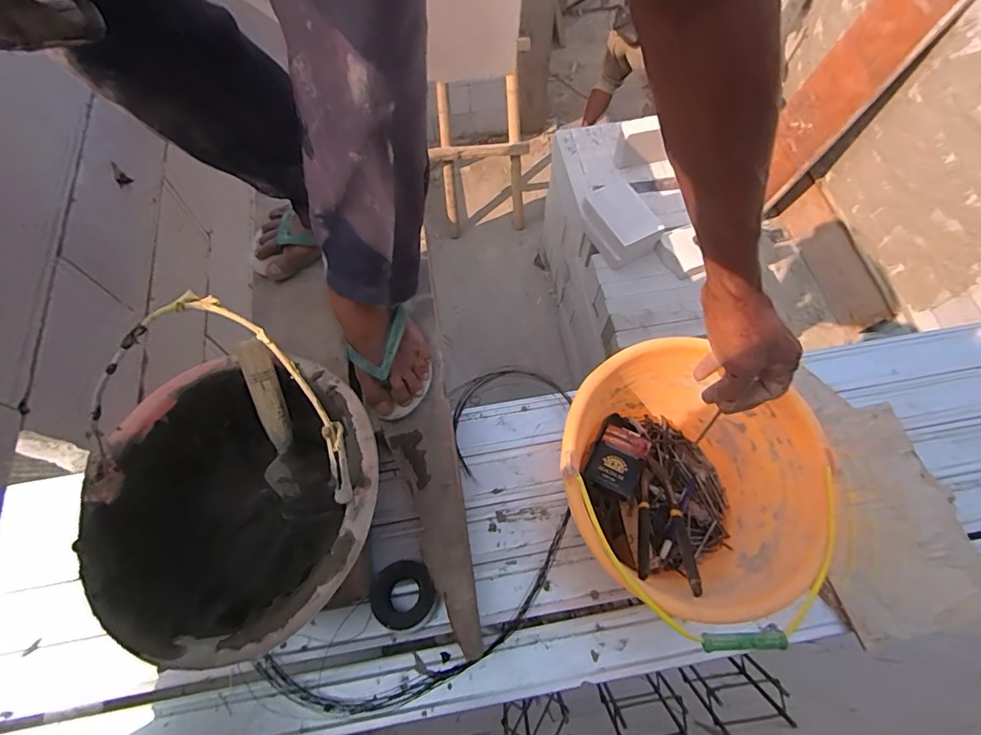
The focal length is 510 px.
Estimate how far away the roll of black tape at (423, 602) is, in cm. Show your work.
Edges: (403, 560), (403, 630)
True span ≈ 9.4 cm
Span in the image = 630 − 560 = 70 px
Depth = focal length × true span ÷ span in the image = 510 × 9.4 ÷ 70 = 68.5 cm
